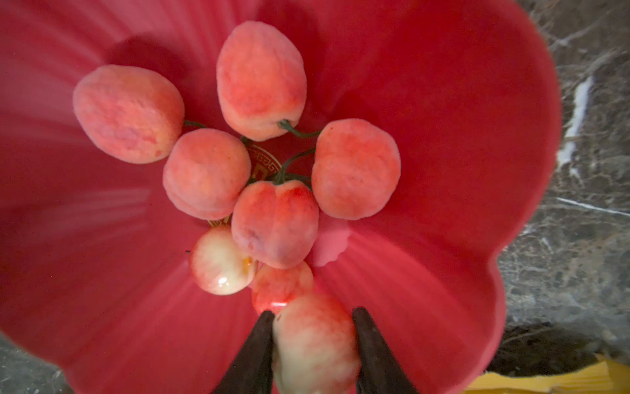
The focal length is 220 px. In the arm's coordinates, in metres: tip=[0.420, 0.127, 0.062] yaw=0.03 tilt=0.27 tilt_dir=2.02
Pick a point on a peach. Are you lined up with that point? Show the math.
Peach: at (313, 344)
Going straight down, the gripper lands at: (315, 322)
Offset right in the picture ≈ 0.002 m
Offset up in the picture ≈ 0.011 m, after correcting for the viewing angle (in raw pixels, the point is below the landing spot)
Picture right, in the arm's axes = (cos(yaw), sin(yaw)) = (cos(0.03), sin(0.03)) = (1.000, 0.030)
Picture up, in the arm's axes = (-sin(yaw), cos(yaw)) = (-0.030, 1.000)
Move = offset right × picture right + offset up × picture up = 0.002 × (1.000, 0.030) + 0.011 × (-0.030, 1.000) = (0.002, 0.011) m
Goal = tip + move = (0.420, 0.127) + (0.002, 0.011) = (0.422, 0.138) m
Distance to move = √(0.002² + 0.011²) = 0.011 m
Lined up (within 0.02 m)? 0.011 < 0.02, so yes
